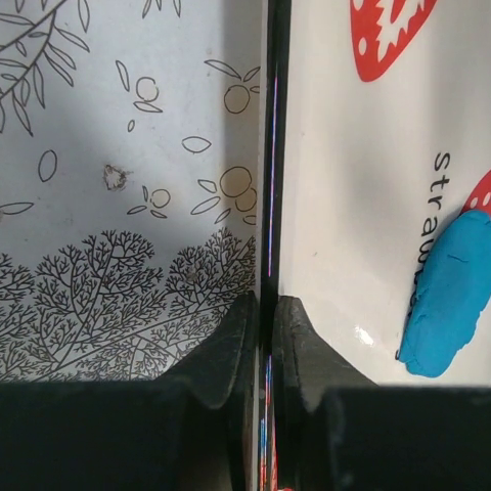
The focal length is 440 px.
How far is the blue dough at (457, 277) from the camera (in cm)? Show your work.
True span ≈ 9.4 cm
Edges: (416, 374), (486, 213)
Span in the image = √((486 - 416)² + (374 - 213)²) = 176 px
Distance = focal length × true span / span in the image = 440 × 9.4 / 176 = 23.5 cm
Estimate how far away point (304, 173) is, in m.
0.147
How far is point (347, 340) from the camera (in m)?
0.193
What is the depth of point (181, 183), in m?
0.124
